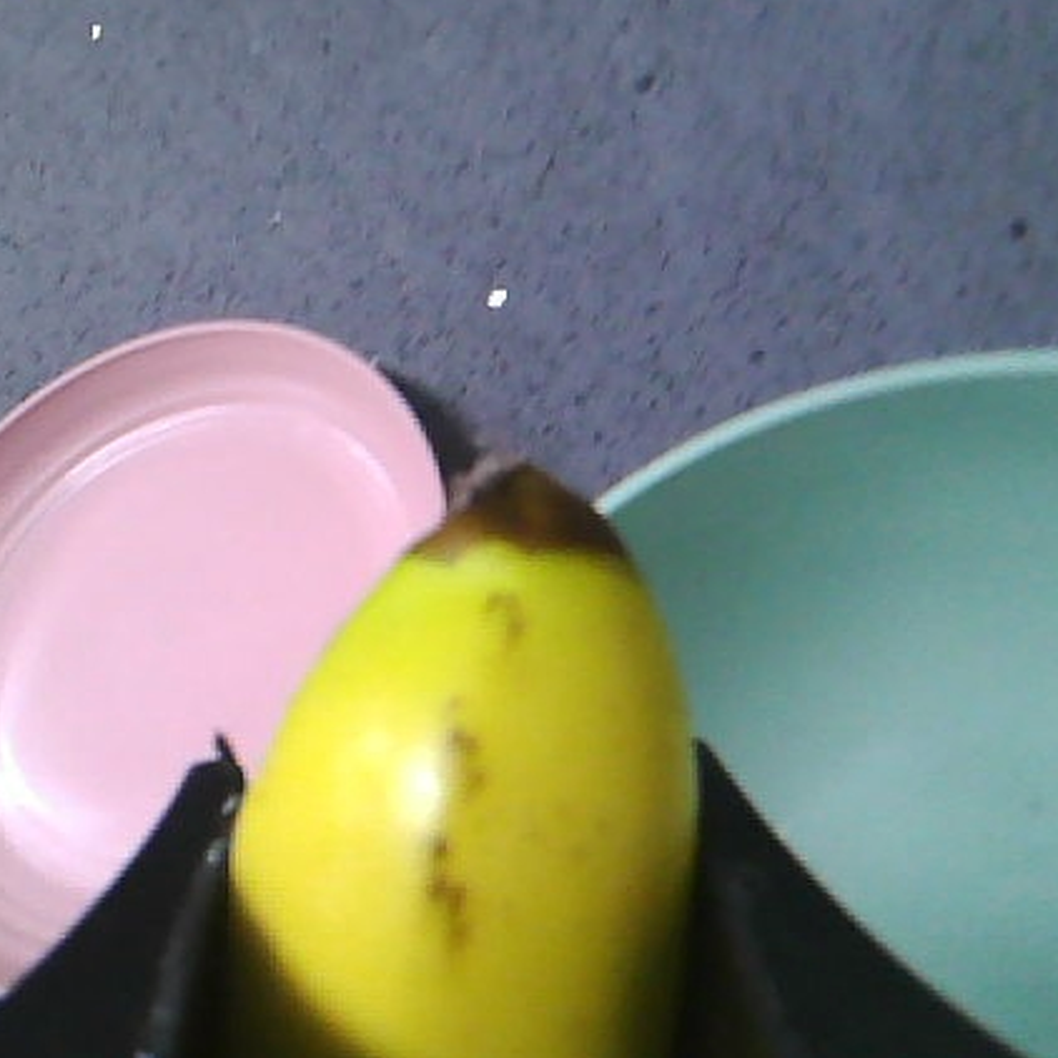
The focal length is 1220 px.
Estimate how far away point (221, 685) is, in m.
0.350
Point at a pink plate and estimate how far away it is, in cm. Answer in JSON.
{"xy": [116, 592], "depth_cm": 38.2}
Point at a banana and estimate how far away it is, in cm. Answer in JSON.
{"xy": [467, 826], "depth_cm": 8.3}
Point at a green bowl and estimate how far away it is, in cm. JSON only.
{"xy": [918, 567], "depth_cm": 22.8}
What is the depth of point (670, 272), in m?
0.364
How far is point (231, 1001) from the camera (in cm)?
7.5
